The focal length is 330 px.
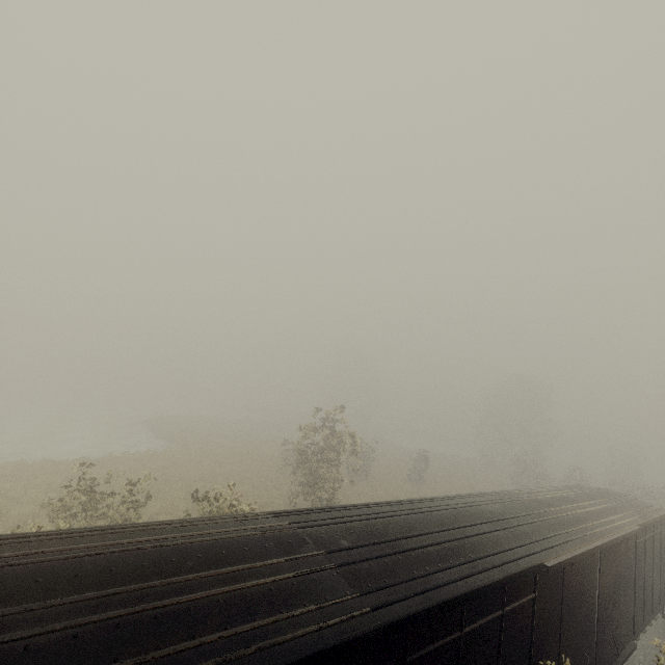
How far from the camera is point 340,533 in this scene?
5.95 meters

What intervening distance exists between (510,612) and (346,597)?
3.93 metres

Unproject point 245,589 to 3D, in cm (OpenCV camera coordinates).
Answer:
(-107, 316, 408)

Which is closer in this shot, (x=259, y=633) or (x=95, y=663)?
(x=95, y=663)

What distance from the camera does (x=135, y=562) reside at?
4117 mm

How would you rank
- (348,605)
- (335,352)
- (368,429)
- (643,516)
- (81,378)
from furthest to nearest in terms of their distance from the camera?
1. (81,378)
2. (368,429)
3. (335,352)
4. (643,516)
5. (348,605)

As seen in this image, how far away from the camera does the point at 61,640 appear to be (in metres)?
2.97

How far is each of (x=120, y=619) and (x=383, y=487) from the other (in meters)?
29.5

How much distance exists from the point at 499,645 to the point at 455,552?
153cm

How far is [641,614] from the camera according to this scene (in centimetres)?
1156

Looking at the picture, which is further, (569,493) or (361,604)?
(569,493)

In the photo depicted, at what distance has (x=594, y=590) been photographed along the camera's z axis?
28.7 ft

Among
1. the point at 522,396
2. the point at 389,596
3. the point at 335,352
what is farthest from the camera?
the point at 335,352

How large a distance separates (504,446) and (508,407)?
24.8 feet

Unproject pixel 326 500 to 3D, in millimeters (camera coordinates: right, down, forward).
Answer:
(-324, 9502, 18828)

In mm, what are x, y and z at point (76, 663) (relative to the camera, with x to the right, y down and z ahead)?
(-2179, 2815, 2828)

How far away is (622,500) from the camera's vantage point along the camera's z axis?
1415 centimetres

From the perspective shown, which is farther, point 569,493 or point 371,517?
point 569,493

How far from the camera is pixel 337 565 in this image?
4941mm

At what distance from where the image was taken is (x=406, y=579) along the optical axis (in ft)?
16.7

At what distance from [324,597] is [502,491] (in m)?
10.5
